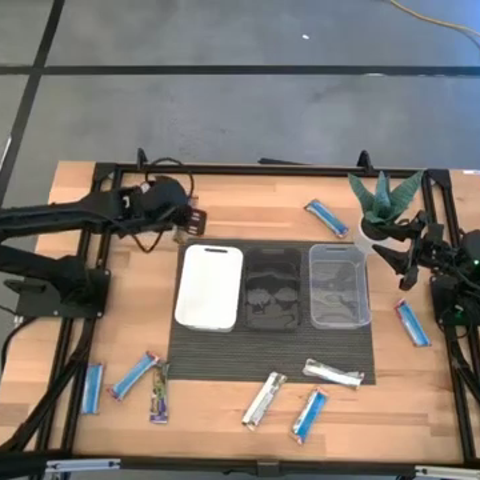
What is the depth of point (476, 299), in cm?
92.2
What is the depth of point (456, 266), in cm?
86.7
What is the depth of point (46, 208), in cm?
72.1
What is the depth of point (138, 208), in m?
0.79
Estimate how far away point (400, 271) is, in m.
0.88
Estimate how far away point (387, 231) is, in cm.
92.9
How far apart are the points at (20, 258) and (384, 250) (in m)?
0.72
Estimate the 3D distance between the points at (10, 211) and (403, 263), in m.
0.72
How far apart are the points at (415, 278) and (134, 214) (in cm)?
55.3
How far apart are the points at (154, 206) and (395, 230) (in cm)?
50.8
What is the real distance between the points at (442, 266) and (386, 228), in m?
0.14
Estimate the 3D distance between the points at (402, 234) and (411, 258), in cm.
6.4
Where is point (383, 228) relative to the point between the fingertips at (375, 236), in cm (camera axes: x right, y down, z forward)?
2.0, -1.7, 0.8
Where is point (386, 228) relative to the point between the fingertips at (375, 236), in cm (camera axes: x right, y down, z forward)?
2.5, -1.7, 0.6
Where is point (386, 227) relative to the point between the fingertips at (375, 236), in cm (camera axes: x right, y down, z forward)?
2.4, -2.0, 0.5
